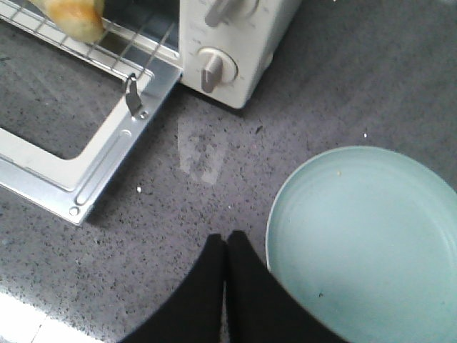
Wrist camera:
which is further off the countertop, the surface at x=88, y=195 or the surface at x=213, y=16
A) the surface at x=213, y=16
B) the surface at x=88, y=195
A
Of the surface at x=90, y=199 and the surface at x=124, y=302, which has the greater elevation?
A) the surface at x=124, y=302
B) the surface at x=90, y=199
B
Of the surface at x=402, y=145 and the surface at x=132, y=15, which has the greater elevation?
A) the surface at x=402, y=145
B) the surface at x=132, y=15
B
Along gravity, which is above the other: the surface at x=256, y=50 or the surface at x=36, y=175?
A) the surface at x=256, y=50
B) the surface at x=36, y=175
A
